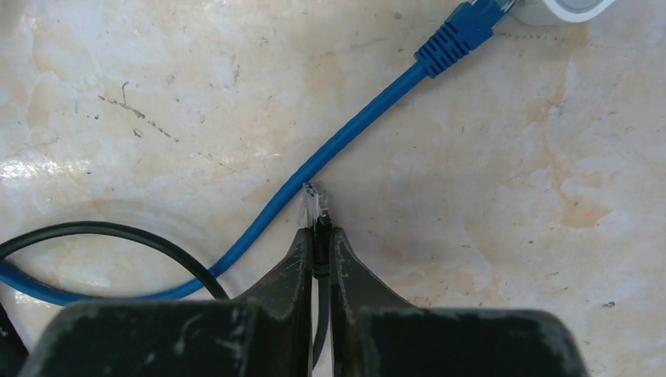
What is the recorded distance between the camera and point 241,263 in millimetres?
157

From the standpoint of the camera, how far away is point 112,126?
0.132 metres

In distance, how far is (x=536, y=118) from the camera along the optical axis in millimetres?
129

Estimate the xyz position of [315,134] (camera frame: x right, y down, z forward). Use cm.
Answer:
(-0.7, -2.2, 13.3)

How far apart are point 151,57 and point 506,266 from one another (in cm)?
17.2

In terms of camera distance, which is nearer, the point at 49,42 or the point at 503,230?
the point at 49,42

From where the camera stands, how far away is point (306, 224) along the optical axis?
14.6 centimetres

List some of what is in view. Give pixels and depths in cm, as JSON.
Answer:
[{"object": "plug", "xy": [316, 200], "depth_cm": 13.5}]

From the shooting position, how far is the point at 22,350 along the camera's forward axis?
18.0 centimetres

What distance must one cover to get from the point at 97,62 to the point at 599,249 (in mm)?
222

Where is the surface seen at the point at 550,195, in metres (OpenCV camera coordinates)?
(0.092, 0.002, 0.142)

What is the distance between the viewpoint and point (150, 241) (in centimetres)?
13.9

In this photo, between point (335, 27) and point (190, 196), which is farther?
point (190, 196)

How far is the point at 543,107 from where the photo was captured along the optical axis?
0.128m

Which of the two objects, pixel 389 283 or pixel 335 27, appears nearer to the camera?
pixel 335 27

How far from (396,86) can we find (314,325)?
0.082 metres

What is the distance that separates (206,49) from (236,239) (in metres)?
0.079

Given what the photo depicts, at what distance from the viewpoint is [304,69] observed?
0.404 ft
